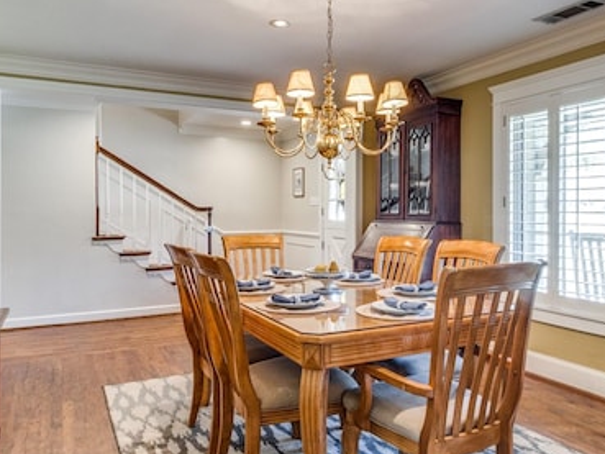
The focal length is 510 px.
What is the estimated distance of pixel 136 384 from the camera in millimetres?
3623

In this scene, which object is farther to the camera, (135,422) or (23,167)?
(23,167)

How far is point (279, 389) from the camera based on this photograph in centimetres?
205

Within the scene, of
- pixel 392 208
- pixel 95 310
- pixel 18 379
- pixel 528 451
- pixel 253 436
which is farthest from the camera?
pixel 95 310

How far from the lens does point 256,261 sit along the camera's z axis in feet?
12.0

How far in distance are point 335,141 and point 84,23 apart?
1.92 meters

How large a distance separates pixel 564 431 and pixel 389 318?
1615 millimetres

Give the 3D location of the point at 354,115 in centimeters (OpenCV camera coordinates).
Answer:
(30, -63, 289)

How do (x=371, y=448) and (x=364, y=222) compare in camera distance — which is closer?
(x=371, y=448)

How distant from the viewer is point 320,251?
6.96 metres

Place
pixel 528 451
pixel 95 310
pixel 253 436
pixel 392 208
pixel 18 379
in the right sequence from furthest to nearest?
pixel 95 310, pixel 392 208, pixel 18 379, pixel 528 451, pixel 253 436

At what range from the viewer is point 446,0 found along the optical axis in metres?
3.02

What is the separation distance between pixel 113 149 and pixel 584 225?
5645mm

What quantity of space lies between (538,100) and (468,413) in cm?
285

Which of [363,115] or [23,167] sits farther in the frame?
[23,167]

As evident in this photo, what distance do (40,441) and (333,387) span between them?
1711 mm

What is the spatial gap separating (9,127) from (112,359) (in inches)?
112

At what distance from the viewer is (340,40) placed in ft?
12.1

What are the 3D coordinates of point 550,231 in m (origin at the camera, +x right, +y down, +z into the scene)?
(1.81, 0.04, 3.74)

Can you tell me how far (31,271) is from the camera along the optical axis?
554cm

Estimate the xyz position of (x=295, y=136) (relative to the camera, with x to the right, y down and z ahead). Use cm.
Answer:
(-10, -136, 777)

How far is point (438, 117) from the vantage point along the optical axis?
441 centimetres

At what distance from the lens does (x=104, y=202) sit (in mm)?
6120
